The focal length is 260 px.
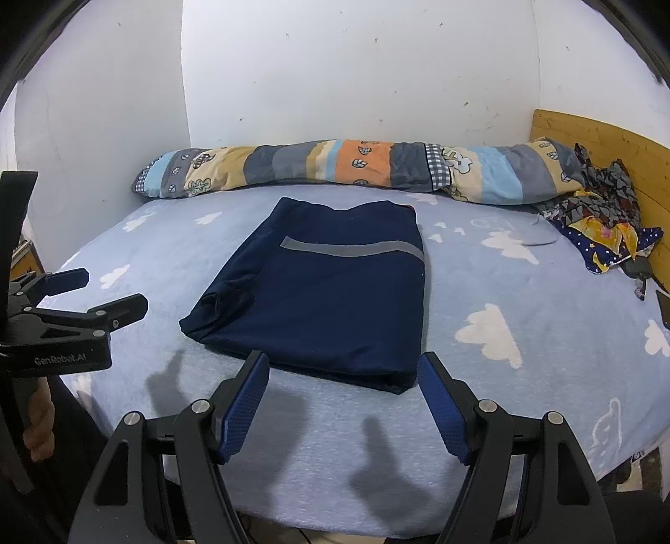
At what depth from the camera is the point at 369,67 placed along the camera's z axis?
85.8cm

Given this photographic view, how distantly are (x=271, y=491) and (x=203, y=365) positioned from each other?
5.89 inches

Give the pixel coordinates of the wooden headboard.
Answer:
(595, 138)

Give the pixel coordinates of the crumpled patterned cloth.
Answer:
(603, 222)

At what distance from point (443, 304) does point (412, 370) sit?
0.409ft

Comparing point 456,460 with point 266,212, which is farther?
point 266,212

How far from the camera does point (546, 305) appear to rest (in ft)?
0.883

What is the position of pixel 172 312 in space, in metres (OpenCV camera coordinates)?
(-0.229, 0.037, 0.300)

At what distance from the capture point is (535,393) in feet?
0.597

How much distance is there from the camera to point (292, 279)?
0.311m

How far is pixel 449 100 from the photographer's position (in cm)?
89.4

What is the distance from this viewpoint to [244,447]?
17.5 cm

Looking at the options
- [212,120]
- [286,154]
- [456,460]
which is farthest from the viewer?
[212,120]

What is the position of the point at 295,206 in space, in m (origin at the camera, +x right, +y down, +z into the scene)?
(-0.070, -0.128, 0.400)

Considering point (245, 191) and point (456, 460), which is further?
point (245, 191)

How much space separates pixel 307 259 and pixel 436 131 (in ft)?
3.579

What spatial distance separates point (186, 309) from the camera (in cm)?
30.7

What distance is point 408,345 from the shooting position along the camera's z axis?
23.0cm

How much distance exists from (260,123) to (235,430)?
1.391 m

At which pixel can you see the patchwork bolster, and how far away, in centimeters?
(356,168), 68.6 centimeters
